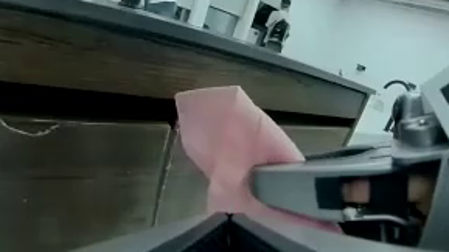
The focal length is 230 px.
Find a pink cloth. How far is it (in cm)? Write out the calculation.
Position in the image: (226, 134)
Opposite edges: (210, 184), (295, 145)
Size in pixels = √((295 - 210)² + (184 - 145)²) = 94 px
Real size ≈ 7.6 cm
Distance from the camera = focal length · real size / size in pixels = 230 · 7.6 / 94 = 18.6 cm
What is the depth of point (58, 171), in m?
0.181
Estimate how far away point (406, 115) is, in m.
0.134
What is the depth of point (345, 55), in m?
4.606
